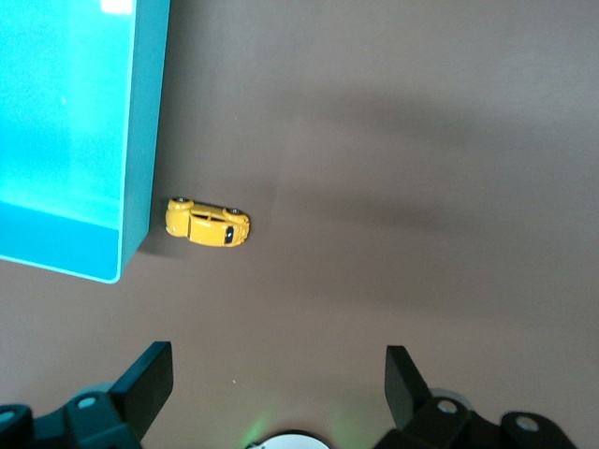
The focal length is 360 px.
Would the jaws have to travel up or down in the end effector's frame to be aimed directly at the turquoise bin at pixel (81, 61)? Up.
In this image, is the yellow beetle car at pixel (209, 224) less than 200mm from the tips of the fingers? No.
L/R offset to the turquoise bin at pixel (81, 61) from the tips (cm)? 23.4cm to the left.
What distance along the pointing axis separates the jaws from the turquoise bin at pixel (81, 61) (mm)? ~254mm.
